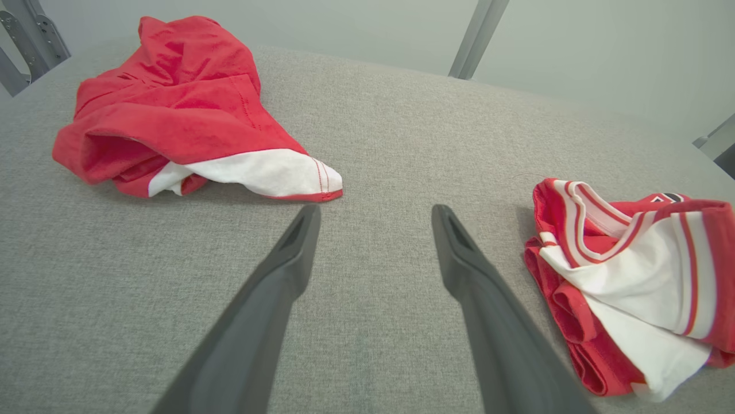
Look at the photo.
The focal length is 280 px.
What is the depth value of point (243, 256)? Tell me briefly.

Relative to the camera, point (243, 256) sits at a depth of 19.2 centimetres.

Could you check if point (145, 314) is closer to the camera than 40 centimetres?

yes

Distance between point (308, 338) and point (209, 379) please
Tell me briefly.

The actual distance between point (308, 338) and point (209, 379) is close to 13.1 centimetres.

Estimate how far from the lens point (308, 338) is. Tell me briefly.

Point (308, 338) has a depth from the camera of 17.3 centimetres.

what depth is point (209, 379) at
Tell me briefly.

The camera sees point (209, 379) at a depth of 5.3 centimetres.

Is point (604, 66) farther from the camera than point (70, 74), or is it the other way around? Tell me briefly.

Of point (604, 66) and point (70, 74), the more distant from the viewpoint is point (604, 66).

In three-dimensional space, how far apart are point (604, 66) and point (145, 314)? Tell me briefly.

Between point (604, 66) and point (145, 314), the distance is 107.5 centimetres.

